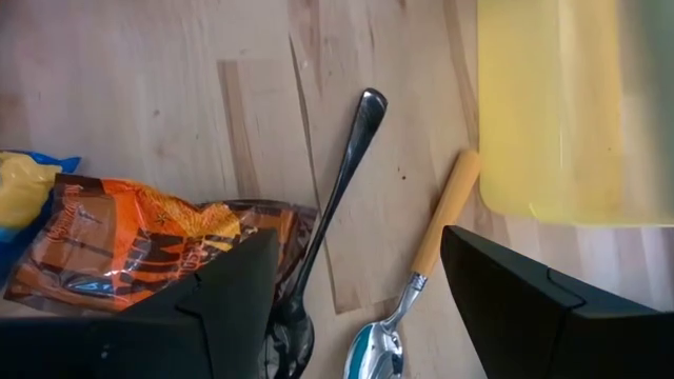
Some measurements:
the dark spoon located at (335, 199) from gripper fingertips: 0.096 m
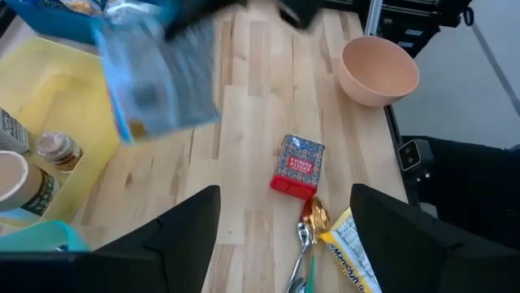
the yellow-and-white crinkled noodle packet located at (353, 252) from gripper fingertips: 0.291 m
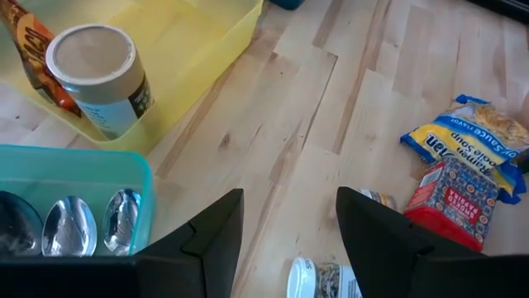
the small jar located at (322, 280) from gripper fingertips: 0.143 m
